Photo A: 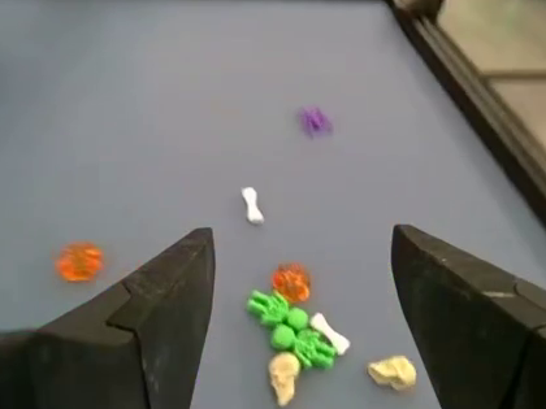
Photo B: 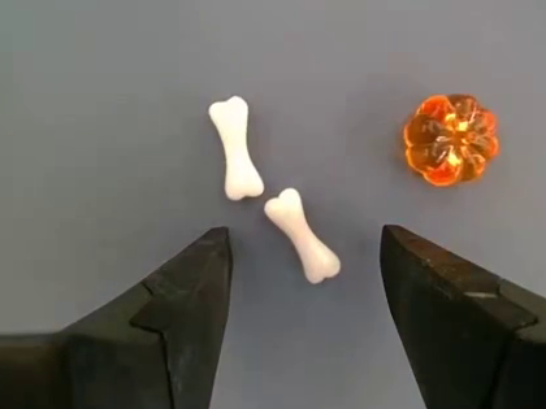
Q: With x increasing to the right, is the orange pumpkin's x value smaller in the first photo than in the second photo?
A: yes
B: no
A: A: yes
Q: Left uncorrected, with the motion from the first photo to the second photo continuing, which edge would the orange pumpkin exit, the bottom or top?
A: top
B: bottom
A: A: top
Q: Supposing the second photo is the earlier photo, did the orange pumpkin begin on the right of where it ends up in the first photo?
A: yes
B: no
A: A: yes
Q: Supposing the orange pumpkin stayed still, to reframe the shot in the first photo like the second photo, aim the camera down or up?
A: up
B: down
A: B: down
